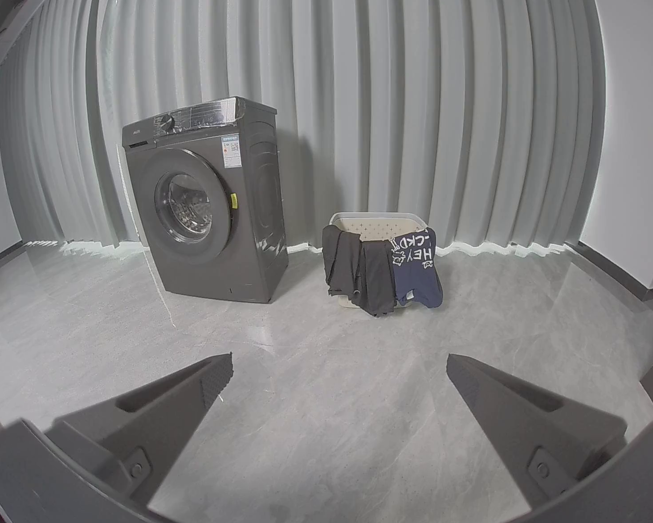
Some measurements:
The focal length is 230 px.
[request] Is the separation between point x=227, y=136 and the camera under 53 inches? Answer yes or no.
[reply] Yes.
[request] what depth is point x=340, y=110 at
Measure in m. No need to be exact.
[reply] Approximately 1.10 metres.
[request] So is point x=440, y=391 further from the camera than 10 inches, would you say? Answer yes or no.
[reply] Yes.
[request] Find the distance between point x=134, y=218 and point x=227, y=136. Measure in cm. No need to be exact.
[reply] Approximately 143 centimetres.
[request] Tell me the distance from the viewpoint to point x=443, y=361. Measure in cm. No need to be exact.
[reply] Approximately 71 centimetres.
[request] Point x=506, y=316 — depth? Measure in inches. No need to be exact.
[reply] Approximately 33 inches.
